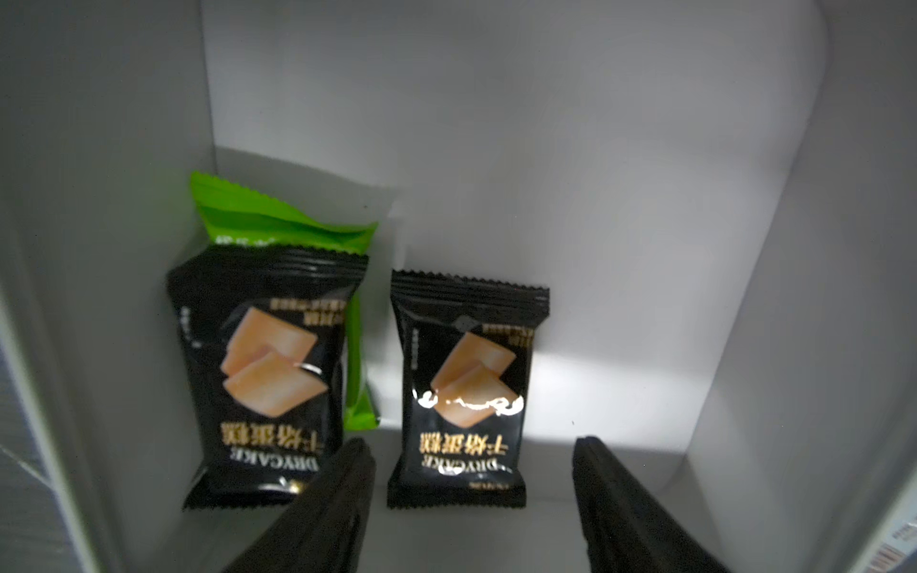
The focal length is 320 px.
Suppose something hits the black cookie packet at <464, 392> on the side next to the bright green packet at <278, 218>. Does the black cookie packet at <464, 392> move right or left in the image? right
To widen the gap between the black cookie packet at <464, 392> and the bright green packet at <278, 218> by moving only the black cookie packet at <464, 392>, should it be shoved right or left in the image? right
